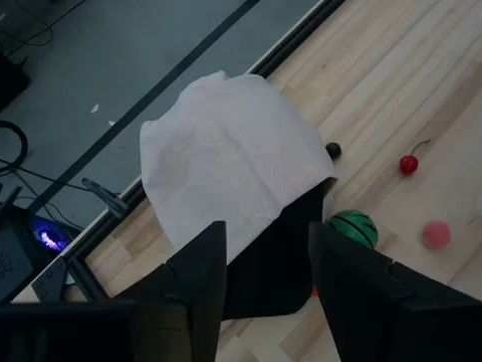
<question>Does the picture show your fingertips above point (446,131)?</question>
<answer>No.</answer>
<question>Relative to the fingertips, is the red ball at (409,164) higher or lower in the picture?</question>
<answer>The red ball at (409,164) is higher in the picture.</answer>
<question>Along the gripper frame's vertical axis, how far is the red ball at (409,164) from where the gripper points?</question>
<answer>Move the gripper 2.6 inches down.</answer>
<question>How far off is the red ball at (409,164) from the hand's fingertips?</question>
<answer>15.2 inches away.</answer>
